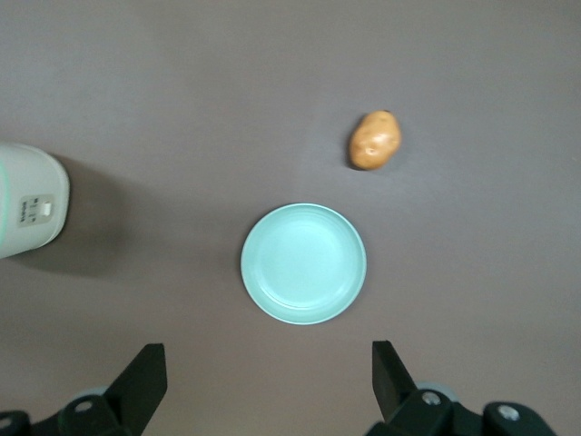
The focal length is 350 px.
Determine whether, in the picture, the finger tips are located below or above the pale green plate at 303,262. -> below
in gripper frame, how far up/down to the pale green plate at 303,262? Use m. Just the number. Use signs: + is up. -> -0.073
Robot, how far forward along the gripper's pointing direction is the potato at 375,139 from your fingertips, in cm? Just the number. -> 37.5
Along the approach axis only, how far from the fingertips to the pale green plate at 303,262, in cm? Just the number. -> 41.3
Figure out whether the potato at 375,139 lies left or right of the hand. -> right
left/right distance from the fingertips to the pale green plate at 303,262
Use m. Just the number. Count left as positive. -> -0.022
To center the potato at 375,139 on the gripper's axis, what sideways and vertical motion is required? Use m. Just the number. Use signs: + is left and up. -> (-0.126, 0.122)
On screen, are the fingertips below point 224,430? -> no
